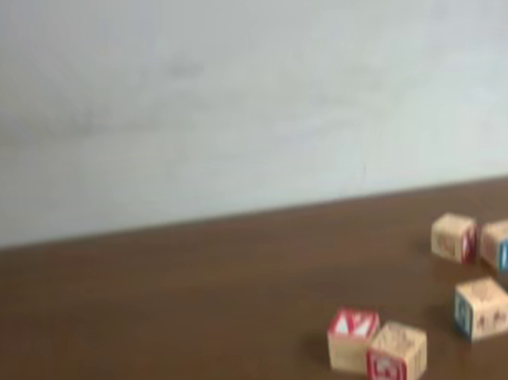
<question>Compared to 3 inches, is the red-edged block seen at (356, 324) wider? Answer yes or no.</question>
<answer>no</answer>
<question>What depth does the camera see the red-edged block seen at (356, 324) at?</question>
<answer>It's about 37.6 centimeters away.</answer>
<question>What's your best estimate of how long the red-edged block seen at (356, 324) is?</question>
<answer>4.4 centimeters or so.</answer>
